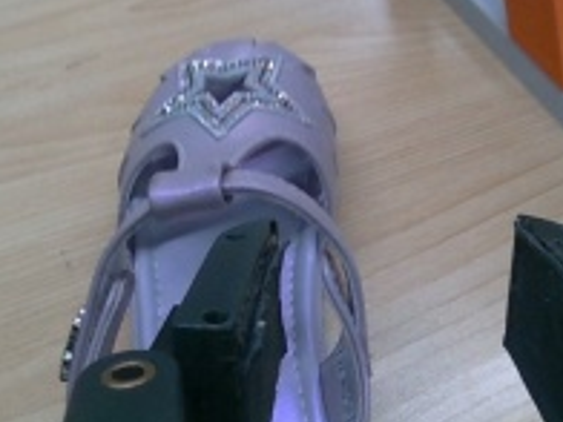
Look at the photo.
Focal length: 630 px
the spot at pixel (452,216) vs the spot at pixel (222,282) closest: the spot at pixel (222,282)
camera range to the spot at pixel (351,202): 218 mm
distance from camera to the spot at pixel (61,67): 269 mm
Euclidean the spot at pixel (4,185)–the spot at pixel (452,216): 160 mm
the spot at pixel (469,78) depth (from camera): 251 mm
